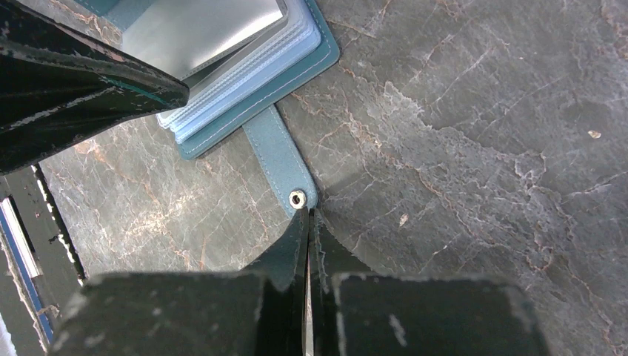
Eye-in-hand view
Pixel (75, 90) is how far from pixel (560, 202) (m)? 0.181 m.
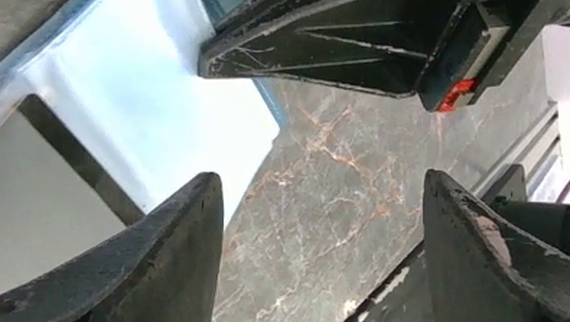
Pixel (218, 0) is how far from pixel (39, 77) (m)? 0.087 m.
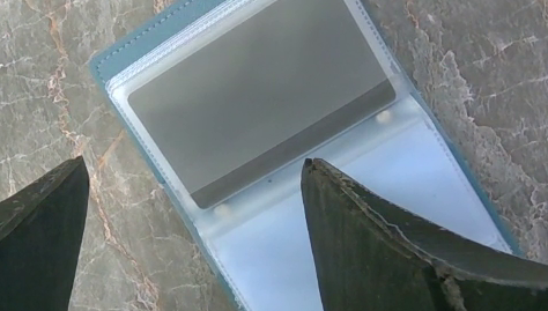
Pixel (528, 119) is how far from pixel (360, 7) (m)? 0.077 m.
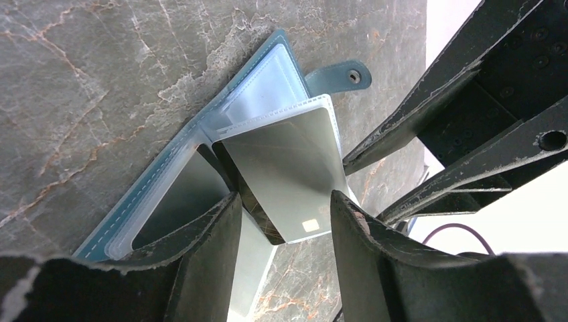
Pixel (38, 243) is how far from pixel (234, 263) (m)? 0.069 m.
